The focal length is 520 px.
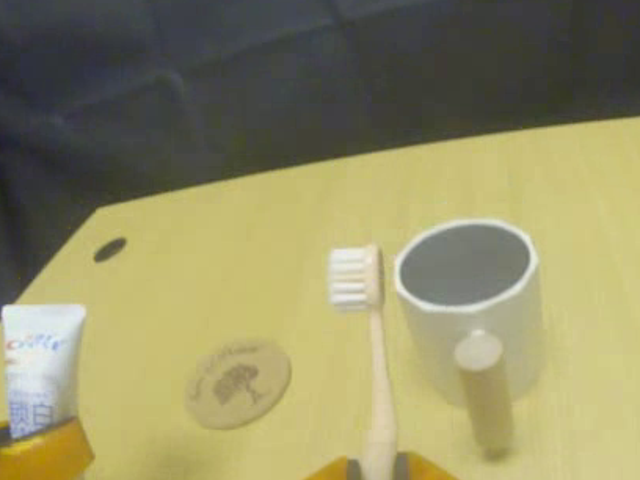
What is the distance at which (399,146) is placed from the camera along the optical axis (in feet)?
2.332

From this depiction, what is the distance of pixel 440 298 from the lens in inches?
12.09

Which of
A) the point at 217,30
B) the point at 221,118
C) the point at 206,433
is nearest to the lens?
the point at 206,433

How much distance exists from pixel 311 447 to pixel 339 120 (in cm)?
57.3

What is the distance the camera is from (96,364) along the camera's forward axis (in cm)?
43.1

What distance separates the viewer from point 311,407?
0.315 m

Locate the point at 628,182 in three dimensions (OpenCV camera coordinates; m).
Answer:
(0.297, -0.066, 0.421)

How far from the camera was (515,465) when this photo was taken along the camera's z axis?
0.756 feet

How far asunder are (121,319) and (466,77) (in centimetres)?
55.1

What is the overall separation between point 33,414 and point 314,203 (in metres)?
0.431

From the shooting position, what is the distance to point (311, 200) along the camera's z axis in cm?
59.0

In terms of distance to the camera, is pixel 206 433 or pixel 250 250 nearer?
pixel 206 433

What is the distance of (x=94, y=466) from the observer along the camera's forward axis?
0.318m

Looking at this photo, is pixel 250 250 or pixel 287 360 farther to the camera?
pixel 250 250

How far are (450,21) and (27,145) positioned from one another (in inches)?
32.13

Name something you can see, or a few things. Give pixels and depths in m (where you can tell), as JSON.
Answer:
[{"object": "wooden handle", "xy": [482, 392], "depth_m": 0.198}, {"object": "pale toothbrush", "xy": [383, 424], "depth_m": 0.139}, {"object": "white cup", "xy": [469, 301]}, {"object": "toothpaste tube", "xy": [44, 383], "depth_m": 0.194}, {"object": "round cork coaster", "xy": [237, 383], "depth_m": 0.349}]

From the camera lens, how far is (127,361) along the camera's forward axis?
1.381ft

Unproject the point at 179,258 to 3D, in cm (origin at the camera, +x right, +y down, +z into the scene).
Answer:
(-16.2, 2.3, 56.3)
